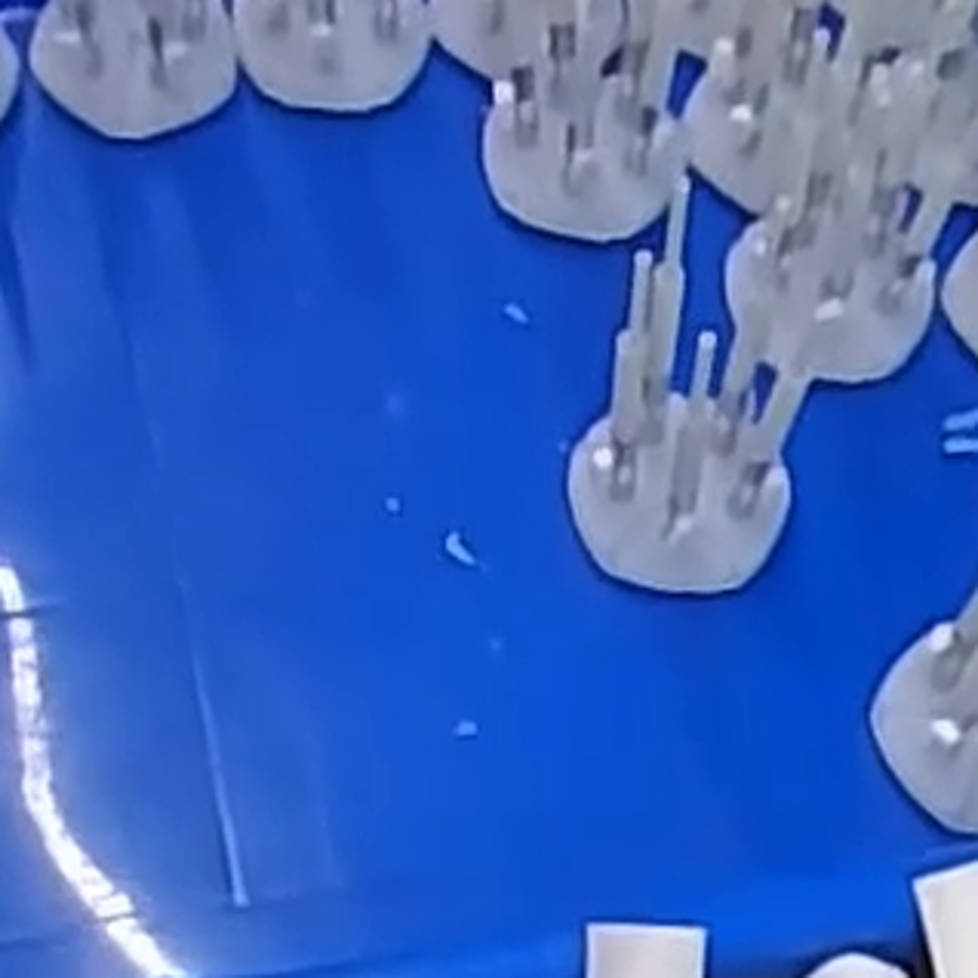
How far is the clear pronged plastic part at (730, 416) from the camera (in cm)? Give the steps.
Opposite edges: (686, 197), (576, 534)
Real size ~ 6.2 cm
Size in the image = sqrt((686 - 576)**2 + (534 - 197)**2) = 354 px
Focal length ~ 2180 px
Depth = focal length * real size / size in the image = 2180 * 6.2 / 354 = 38.2 cm
